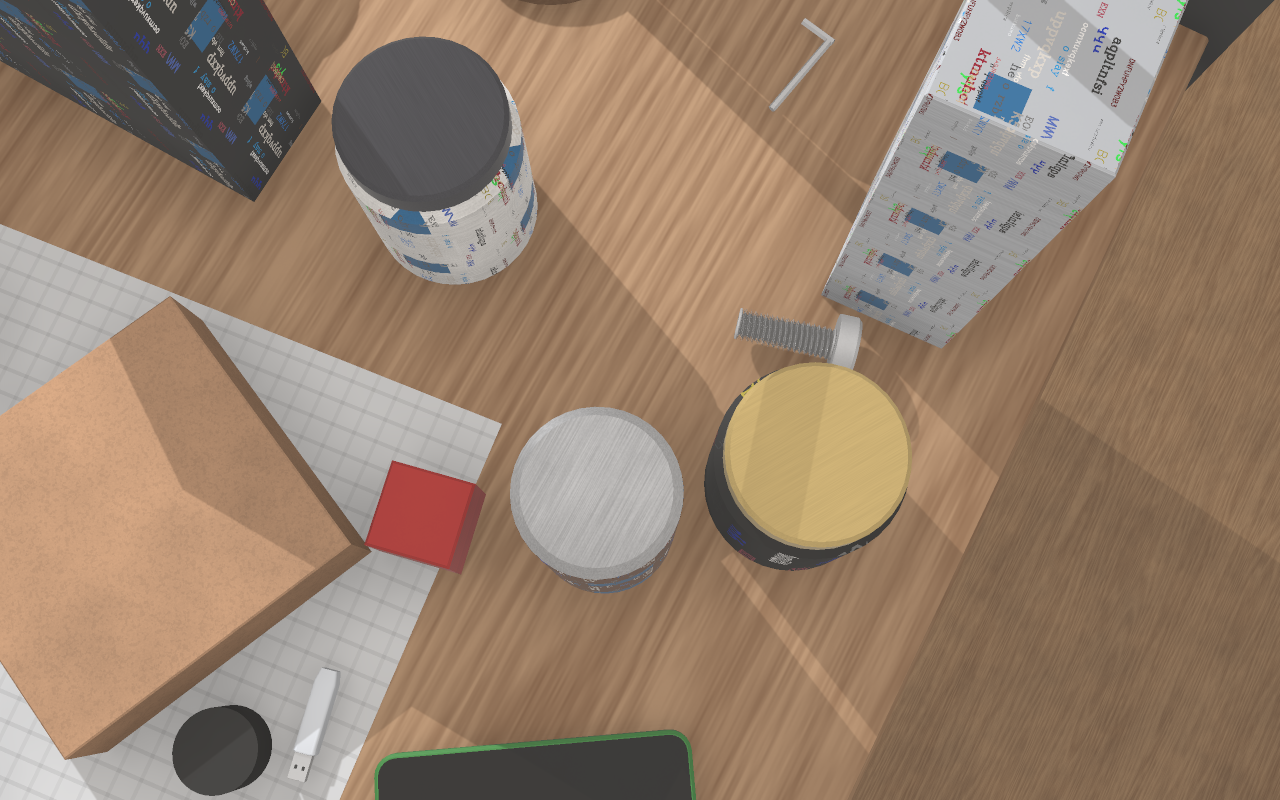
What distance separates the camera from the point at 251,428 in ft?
1.760

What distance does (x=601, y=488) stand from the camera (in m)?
0.453

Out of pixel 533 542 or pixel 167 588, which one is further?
pixel 167 588

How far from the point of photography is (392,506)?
0.534 metres

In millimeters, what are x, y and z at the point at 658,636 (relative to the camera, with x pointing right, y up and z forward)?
(9, -110, 561)

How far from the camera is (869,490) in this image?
0.475m

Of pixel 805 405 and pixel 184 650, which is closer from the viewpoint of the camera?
pixel 805 405

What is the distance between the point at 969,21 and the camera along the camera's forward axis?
38.4 cm

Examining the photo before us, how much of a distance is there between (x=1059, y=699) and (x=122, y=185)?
0.961 meters

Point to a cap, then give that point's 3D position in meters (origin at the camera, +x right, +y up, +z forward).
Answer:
(221, 749), at (-0.184, -0.154, 0.530)

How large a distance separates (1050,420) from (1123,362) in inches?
3.94

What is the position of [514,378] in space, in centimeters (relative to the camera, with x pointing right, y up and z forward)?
(-6.1, 1.0, 58.6)

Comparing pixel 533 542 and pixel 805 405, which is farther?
pixel 805 405

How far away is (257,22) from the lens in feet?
1.718

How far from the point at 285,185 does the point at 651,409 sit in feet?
0.713

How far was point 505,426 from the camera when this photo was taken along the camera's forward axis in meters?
0.581

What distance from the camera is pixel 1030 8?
0.385 metres
